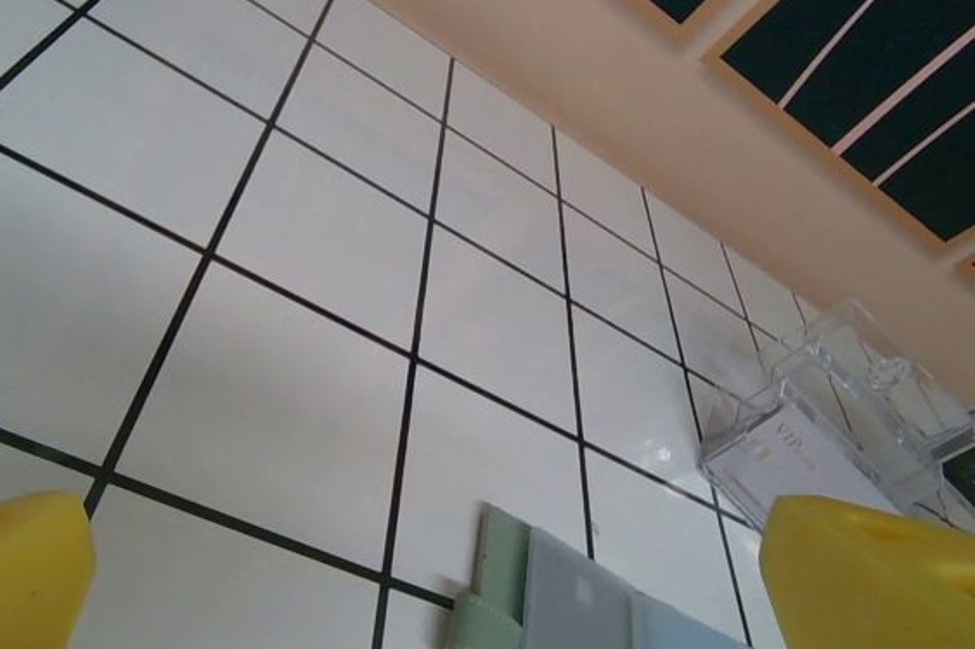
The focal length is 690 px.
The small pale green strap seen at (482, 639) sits 16.2cm from the gripper's fingertips.
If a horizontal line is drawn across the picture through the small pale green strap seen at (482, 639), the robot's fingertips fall above it.
